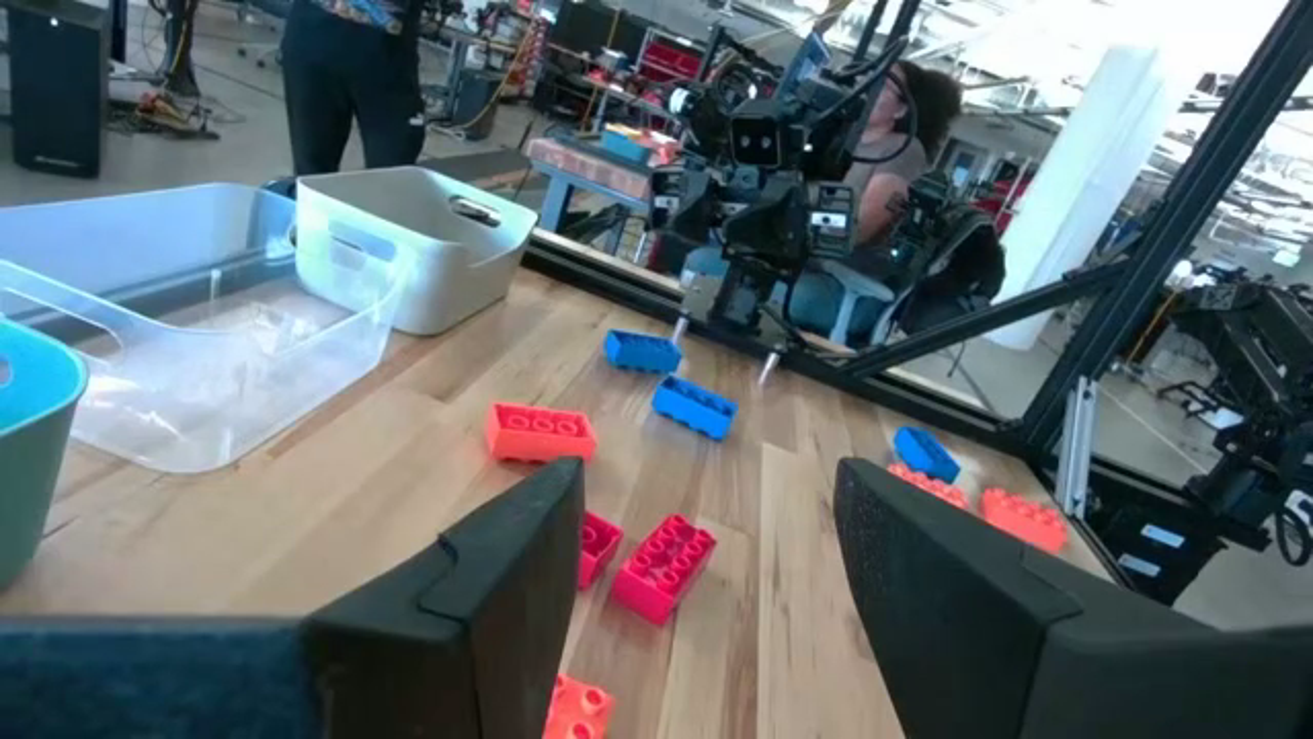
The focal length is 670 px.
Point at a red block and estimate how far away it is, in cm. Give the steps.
Location: (659, 573)
Edge pixels: (637, 548), (690, 586)
Span in pixels = √((690 − 637)² + (586 − 548)²) = 65 px
Physical span ≈ 3.3 cm
Depth = focal length × physical span ÷ span in pixels = 670 × 3.3 ÷ 65 = 34.0 cm
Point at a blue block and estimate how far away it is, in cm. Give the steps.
Location: (686, 403)
Edge pixels: (656, 389), (729, 423)
Span in pixels = √((729 − 656)² + (423 − 389)²) = 81 px
Physical span ≈ 6.4 cm
Depth = focal length × physical span ÷ span in pixels = 670 × 6.4 ÷ 81 = 52.9 cm
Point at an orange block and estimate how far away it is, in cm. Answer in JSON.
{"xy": [581, 701], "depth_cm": 24.9}
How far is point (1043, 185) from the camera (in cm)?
388.9
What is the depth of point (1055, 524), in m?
0.574
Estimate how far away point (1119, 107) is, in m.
3.672
